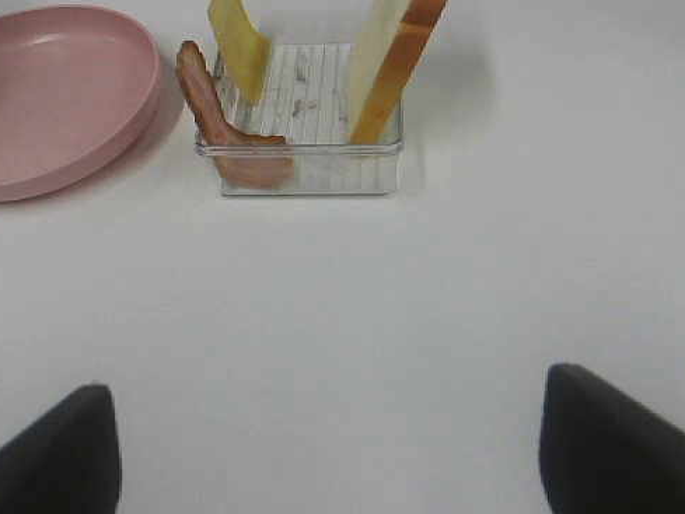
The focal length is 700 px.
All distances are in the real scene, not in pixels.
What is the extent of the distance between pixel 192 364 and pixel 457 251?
0.176m

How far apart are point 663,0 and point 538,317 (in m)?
0.349

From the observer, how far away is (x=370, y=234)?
0.452 m

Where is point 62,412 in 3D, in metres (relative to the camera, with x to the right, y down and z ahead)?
(-0.041, 0.023, 0.103)

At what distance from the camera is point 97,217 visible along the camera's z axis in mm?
472

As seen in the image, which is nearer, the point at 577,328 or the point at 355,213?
the point at 577,328

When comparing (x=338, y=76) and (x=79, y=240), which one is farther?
(x=338, y=76)

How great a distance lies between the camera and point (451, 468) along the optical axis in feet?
1.164

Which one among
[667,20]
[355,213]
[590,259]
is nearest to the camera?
[590,259]

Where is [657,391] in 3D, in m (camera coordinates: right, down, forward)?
(0.164, 0.070, 0.377)

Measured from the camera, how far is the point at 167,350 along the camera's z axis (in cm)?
40.4

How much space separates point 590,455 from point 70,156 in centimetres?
47.2

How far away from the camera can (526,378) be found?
15.11 inches

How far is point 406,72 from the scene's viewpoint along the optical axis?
43.6 centimetres

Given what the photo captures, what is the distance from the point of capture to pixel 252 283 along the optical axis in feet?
1.415

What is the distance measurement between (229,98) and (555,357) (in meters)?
0.288

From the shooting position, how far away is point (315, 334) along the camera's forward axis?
0.407 m

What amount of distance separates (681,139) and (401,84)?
20.5 centimetres

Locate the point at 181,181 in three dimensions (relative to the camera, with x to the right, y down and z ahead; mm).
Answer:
(-114, -53, 490)

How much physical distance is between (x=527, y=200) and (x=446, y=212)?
0.054 meters

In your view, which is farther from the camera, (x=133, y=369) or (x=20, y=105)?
(x=20, y=105)

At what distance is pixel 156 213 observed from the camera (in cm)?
47.2

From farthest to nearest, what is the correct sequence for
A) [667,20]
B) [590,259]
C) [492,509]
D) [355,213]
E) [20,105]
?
[667,20] → [20,105] → [355,213] → [590,259] → [492,509]
